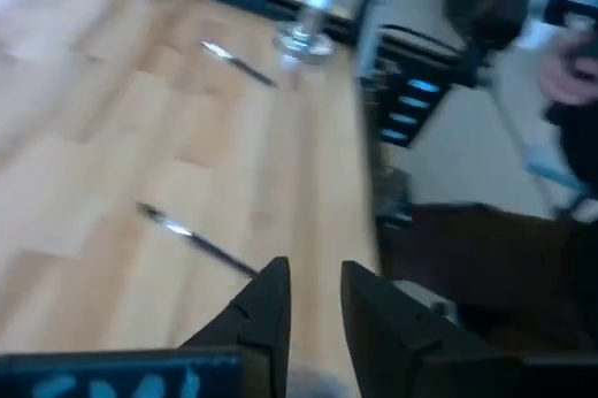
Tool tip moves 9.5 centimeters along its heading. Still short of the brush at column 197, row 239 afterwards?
Yes.

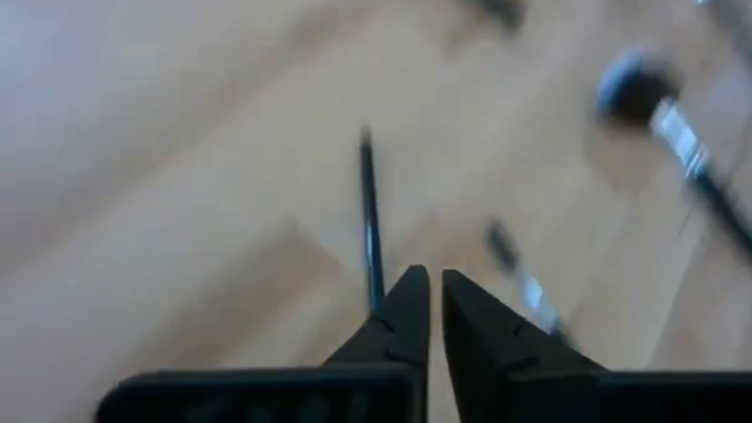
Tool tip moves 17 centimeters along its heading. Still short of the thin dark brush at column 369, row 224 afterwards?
No.

